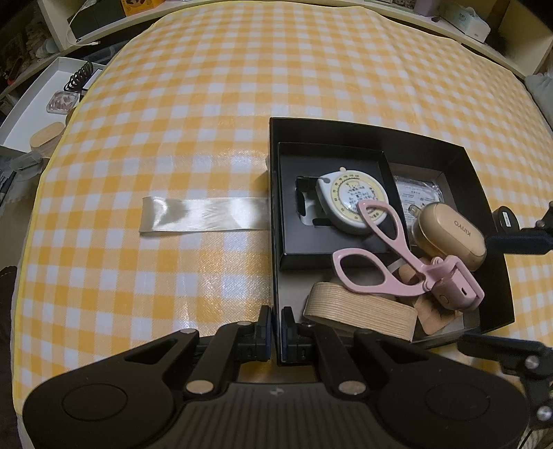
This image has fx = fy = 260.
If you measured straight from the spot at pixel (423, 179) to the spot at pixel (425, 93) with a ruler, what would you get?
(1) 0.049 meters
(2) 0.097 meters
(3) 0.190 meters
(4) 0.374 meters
3
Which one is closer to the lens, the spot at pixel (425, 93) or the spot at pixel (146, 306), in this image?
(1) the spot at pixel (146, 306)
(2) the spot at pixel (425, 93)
1
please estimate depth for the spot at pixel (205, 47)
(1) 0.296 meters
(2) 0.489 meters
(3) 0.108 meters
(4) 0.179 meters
1
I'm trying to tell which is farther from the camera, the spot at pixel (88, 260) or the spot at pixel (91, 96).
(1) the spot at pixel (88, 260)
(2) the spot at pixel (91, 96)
2
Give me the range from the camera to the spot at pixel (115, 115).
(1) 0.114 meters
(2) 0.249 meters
2
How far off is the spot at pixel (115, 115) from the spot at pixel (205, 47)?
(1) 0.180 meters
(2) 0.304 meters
1
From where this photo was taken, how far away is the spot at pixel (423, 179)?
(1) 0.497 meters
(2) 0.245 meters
2
